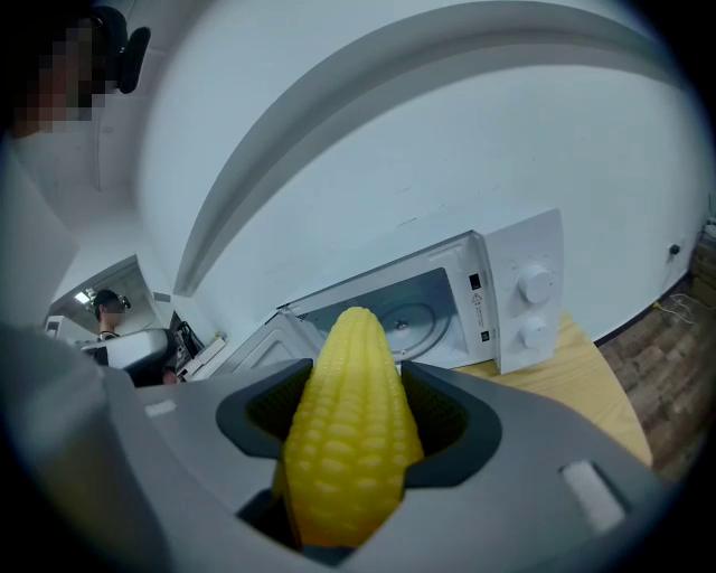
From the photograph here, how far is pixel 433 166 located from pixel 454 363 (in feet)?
1.718

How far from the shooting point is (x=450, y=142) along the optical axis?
14.71 inches

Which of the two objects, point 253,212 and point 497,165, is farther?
point 253,212

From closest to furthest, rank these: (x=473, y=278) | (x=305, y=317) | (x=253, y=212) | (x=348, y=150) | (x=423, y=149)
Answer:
(x=473, y=278), (x=305, y=317), (x=423, y=149), (x=348, y=150), (x=253, y=212)

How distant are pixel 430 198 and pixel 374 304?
0.386 metres

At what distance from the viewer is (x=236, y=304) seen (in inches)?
44.29

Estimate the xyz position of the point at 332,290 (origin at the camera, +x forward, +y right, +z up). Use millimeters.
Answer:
(265, -40, -12)

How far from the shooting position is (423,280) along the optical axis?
49.4 cm

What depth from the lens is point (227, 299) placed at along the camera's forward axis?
1.142 metres

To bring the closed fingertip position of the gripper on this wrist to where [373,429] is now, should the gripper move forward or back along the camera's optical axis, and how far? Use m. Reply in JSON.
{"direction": "back", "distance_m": 0.052}

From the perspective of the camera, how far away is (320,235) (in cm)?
64.6

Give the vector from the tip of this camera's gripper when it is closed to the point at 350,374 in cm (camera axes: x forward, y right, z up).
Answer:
(-2.4, 0.3, 0.5)

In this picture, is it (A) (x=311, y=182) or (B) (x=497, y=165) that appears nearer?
(B) (x=497, y=165)

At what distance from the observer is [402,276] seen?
222 mm

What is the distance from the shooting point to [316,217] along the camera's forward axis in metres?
0.619

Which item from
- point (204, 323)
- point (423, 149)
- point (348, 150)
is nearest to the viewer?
point (423, 149)

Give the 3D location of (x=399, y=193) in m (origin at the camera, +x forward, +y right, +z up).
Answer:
(0.490, 0.132, 0.285)

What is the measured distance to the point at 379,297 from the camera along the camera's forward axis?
552 mm

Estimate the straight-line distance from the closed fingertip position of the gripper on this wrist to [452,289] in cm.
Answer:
17.6

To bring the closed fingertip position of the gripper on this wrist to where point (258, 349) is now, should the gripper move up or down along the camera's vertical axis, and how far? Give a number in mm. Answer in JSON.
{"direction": "down", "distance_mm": 61}

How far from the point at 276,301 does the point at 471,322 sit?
0.950 meters

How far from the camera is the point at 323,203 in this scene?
1.915ft

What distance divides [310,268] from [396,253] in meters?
0.568

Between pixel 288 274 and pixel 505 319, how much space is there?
827mm

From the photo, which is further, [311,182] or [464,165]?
[311,182]

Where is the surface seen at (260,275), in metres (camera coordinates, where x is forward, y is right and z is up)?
(0.875, -0.554, 0.040)

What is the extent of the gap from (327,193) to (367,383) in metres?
0.623
